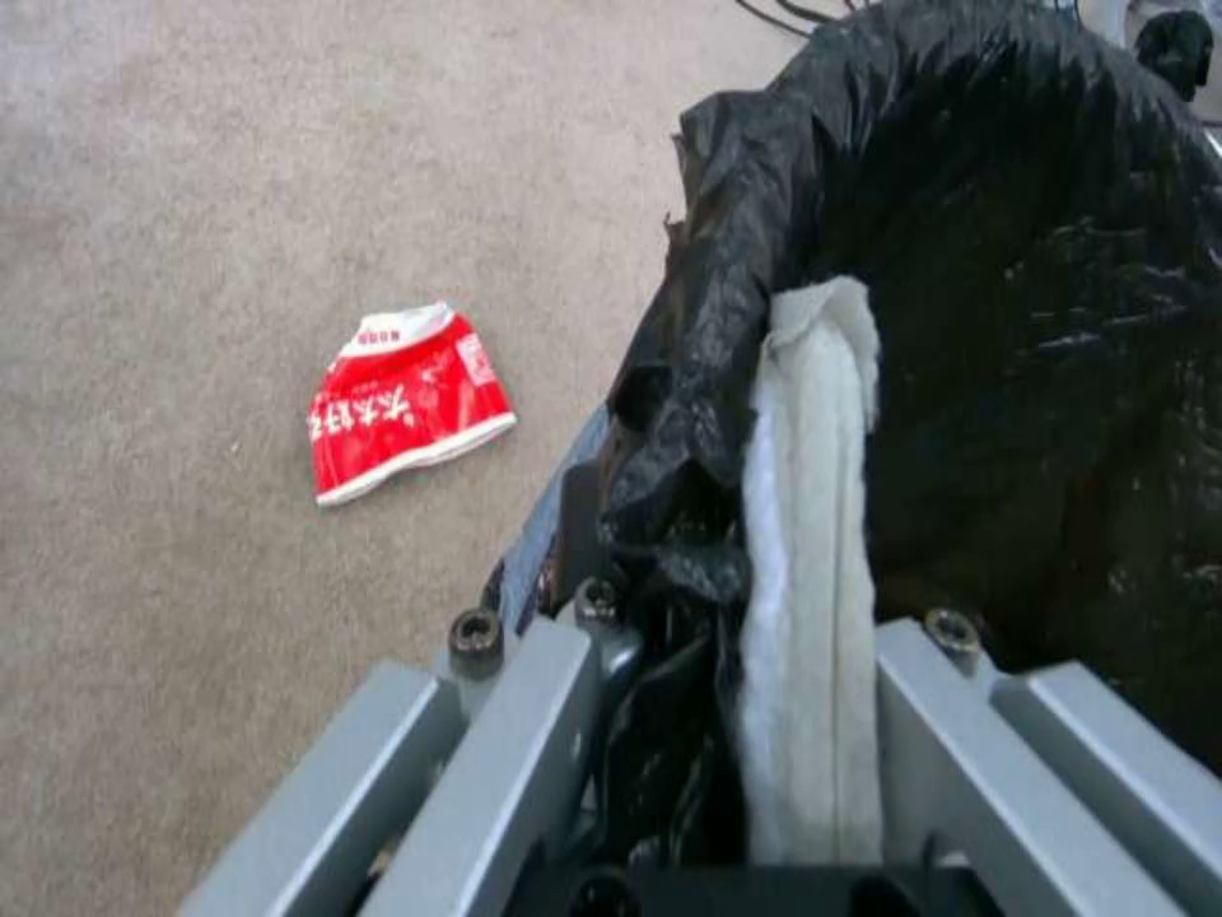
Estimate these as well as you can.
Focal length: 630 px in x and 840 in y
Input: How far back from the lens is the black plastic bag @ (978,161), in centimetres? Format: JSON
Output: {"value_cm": 15.3}
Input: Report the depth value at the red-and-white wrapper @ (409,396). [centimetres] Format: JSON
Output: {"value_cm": 50.0}
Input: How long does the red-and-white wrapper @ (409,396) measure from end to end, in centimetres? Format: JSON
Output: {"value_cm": 14.5}
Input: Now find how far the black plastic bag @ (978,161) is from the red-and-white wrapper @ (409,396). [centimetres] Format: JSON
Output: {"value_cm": 43.0}
